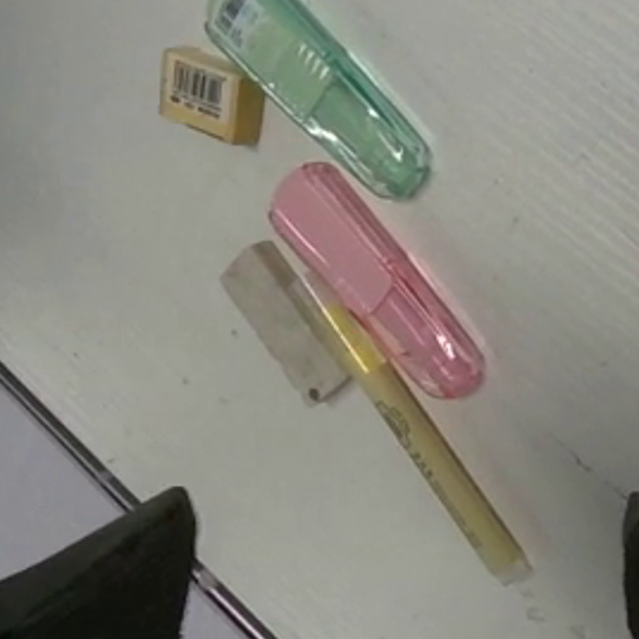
Jaw opening for the cream eraser seen at <203, 91>?
Answer:
24 millimetres
Depth estimate for the cream eraser seen at <203, 91>, please.
Answer:
291 millimetres
Longest visible extent of the cream eraser seen at <203, 91>?
Answer:
34 millimetres
